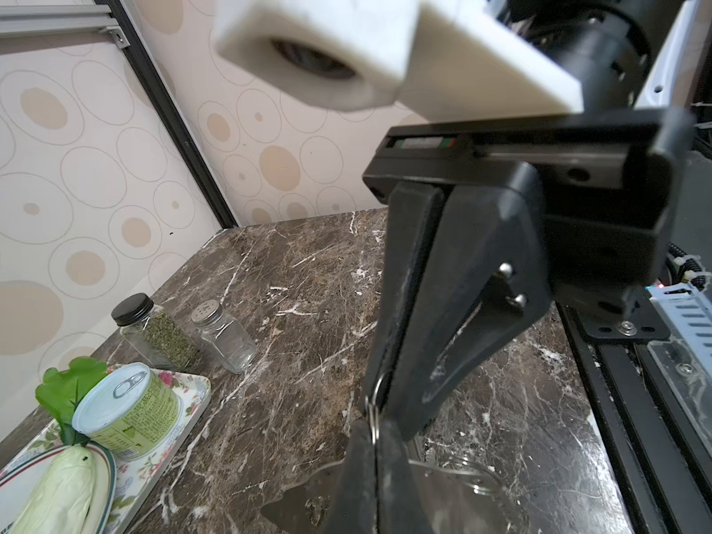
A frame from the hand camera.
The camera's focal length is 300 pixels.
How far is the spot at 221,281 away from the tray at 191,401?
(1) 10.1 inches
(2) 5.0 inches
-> 1
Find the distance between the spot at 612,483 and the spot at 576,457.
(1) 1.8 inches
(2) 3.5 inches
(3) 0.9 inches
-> 3
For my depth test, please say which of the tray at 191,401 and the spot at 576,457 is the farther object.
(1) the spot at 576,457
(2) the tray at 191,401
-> 2
